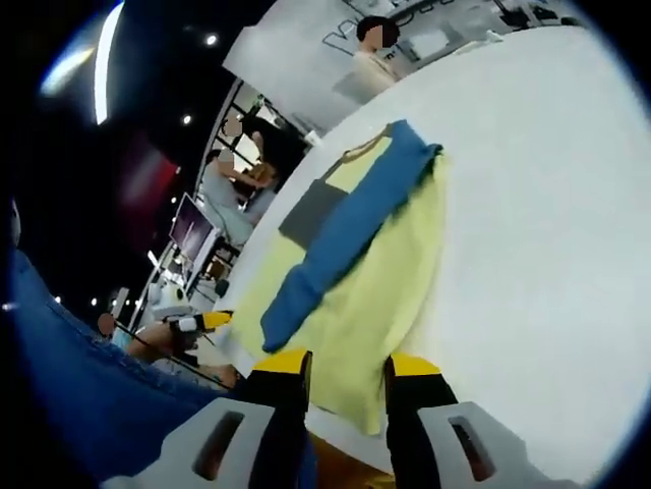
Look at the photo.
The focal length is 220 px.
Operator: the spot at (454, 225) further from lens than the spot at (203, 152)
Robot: no
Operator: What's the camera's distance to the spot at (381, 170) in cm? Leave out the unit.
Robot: 26.7
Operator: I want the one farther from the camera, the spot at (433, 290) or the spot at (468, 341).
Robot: spot at (433, 290)
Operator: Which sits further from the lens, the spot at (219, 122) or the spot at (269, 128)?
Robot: spot at (219, 122)
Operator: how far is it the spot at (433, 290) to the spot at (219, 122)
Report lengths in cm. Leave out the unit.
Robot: 488.1
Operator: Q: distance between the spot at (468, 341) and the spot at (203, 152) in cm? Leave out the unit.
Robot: 558.7
